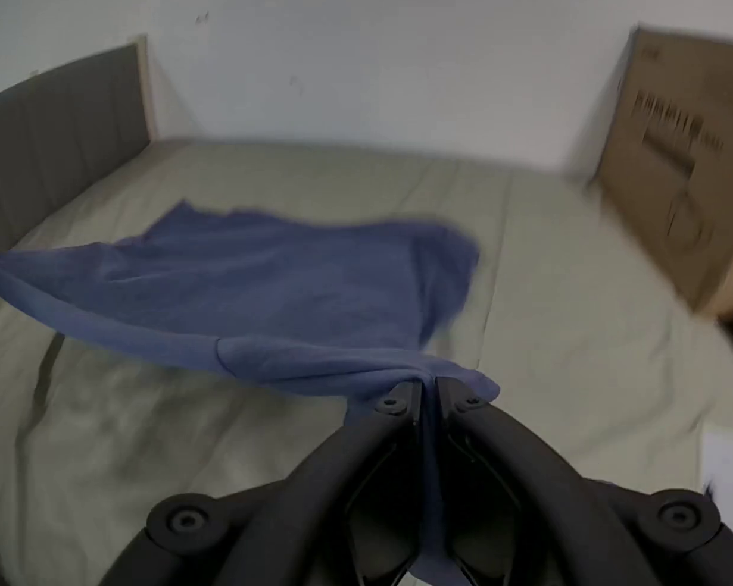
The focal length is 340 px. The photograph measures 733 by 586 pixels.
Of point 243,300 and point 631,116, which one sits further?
point 631,116

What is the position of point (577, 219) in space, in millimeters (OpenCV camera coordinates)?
(432, -143, 589)

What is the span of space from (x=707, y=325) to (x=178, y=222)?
0.99 meters

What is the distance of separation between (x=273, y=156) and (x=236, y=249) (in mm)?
388

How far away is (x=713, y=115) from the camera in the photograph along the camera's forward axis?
0.29 m

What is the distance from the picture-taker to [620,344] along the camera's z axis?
0.37 metres

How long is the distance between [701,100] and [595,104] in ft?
1.31

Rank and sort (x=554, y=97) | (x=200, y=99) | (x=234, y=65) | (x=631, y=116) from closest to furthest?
1. (x=631, y=116)
2. (x=554, y=97)
3. (x=234, y=65)
4. (x=200, y=99)

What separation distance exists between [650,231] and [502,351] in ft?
1.52

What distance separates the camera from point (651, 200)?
50.1cm

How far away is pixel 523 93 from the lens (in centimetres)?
70.9

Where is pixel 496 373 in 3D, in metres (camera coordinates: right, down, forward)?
(0.146, 0.098, 0.370)

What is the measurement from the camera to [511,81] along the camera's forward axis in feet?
2.28

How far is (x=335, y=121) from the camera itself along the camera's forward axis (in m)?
0.88

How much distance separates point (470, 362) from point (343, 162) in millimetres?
586

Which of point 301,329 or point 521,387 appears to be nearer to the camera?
point 521,387

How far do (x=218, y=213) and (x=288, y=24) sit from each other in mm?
546

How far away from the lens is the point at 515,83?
2.288 ft

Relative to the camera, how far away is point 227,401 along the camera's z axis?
0.36 metres

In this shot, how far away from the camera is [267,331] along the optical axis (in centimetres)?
42.3

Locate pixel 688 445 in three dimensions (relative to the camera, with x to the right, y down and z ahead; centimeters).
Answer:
(36.3, 21.0, 25.3)

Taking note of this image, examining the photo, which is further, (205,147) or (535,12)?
(205,147)

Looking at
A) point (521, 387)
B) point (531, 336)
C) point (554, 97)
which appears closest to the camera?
point (521, 387)
